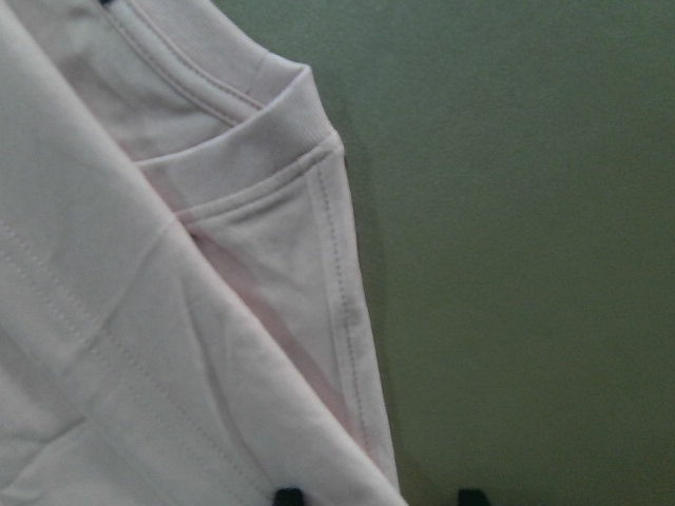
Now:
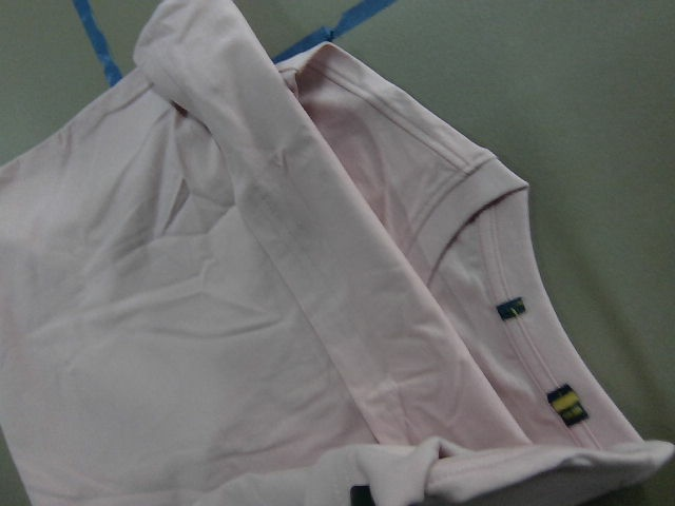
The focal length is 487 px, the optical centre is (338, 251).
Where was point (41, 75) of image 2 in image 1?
out of view
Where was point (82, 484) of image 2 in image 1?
out of view
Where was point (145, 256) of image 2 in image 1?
out of view
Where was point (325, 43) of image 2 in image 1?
out of view
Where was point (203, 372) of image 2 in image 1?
out of view
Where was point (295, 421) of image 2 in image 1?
out of view
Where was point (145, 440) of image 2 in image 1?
out of view
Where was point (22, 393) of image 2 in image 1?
out of view
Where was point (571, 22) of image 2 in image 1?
out of view
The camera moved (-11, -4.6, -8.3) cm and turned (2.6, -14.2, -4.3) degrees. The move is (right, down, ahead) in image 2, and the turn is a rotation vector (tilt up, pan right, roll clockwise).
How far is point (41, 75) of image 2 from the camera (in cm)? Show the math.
Match in image 1: out of view, so can't triangulate
Estimated depth ~ 31.0 cm
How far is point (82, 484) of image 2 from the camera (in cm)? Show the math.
Match in image 1: out of view, so can't triangulate
Estimated depth ~ 30.1 cm
